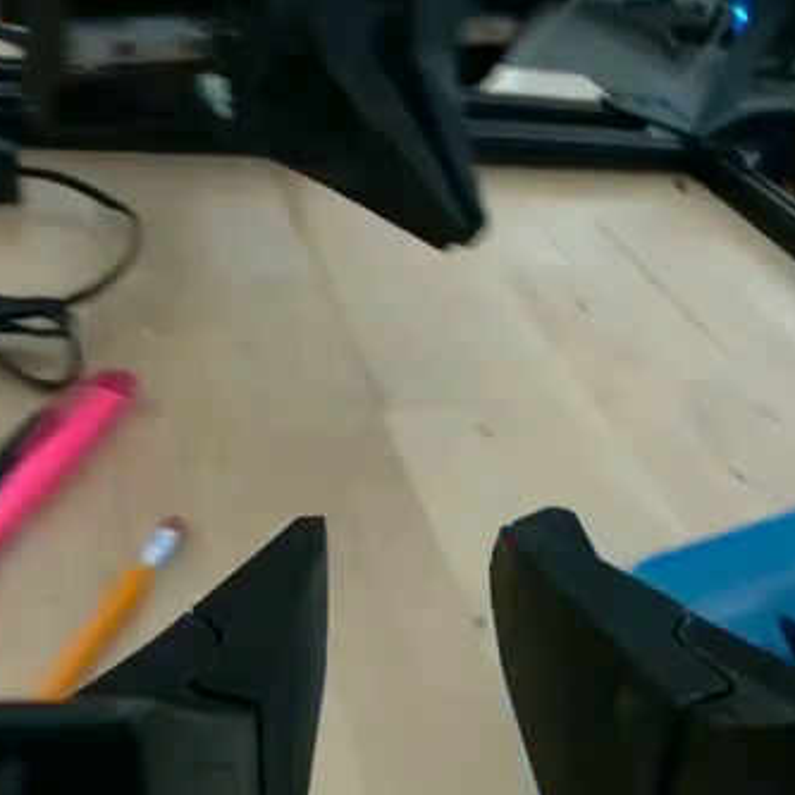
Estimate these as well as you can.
Which half of the photo should I crop off to remove the pink pen located at (91, 411), left or right?
Left.
A graduated filter darkens the photo progressively toward its bottom edge. Which of the pink pen located at (91, 411) or the orange pencil located at (127, 590) gets darkened more?
The orange pencil.
As the wrist camera sees it, which direction, right or left, takes the gripper away from contact with the pink pen located at (91, 411)?
Right.
Taking the top-left corner as the origin, which would have the minimum y pixel coordinate, the orange pencil located at (127, 590) or the pink pen located at (91, 411)?
The pink pen.
